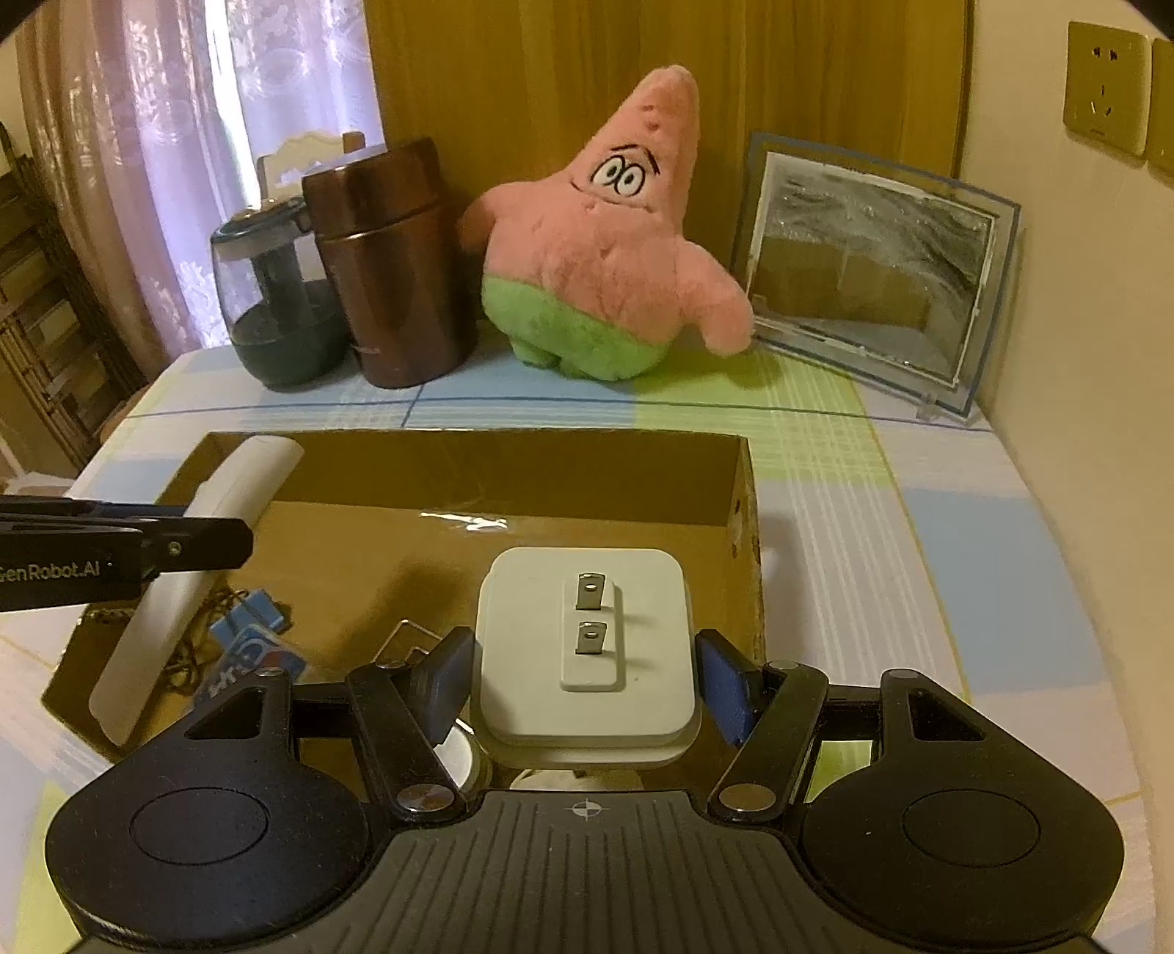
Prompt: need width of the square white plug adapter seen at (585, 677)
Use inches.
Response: Roughly 1.9 in

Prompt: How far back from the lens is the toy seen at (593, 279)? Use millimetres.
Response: Roughly 331 mm

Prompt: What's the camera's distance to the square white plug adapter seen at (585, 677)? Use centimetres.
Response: Roughly 11.4 cm

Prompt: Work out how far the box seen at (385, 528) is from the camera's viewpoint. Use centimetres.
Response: Roughly 31.5 cm

